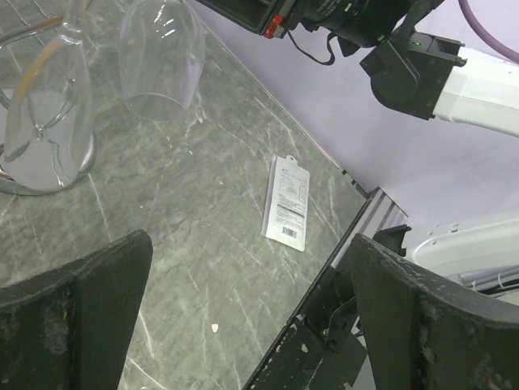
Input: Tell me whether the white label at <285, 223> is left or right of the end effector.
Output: right
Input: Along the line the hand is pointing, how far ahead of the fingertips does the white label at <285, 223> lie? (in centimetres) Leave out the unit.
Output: 24.5
